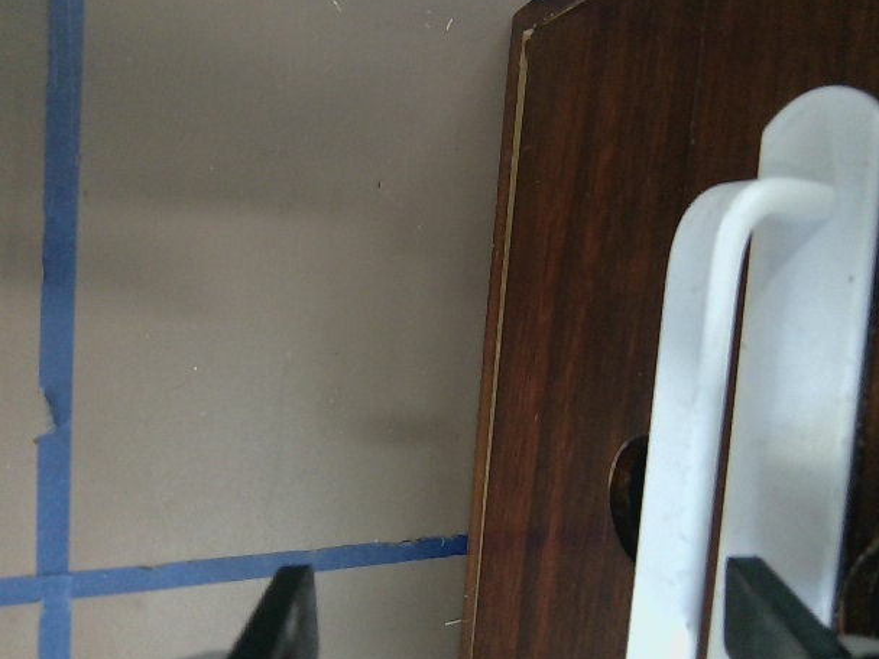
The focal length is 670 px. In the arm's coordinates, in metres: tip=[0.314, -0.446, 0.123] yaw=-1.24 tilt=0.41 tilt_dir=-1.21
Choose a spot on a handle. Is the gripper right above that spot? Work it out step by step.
Handle: at (807, 214)
Spot straight below the gripper: (373, 449)
Offset right in the picture ≈ 0.047 m
Offset up in the picture ≈ 0.084 m
Picture right, in the arm's axes = (cos(yaw), sin(yaw)) = (cos(-1.24), sin(-1.24)) = (0.325, -0.946)
Picture up, in the arm's axes = (-sin(yaw), cos(yaw)) = (0.946, 0.325)
Move = offset right × picture right + offset up × picture up = 0.047 × (0.325, -0.946) + 0.084 × (0.946, 0.325) = (0.095, -0.017) m
New position = tip + move = (0.314, -0.446) + (0.095, -0.017) = (0.409, -0.463) m
Length of the move = √(0.095² + (-0.017)²) = 0.097 m
Lined up (within 0.02 m)? 0.097 ≥ 0.02, so no
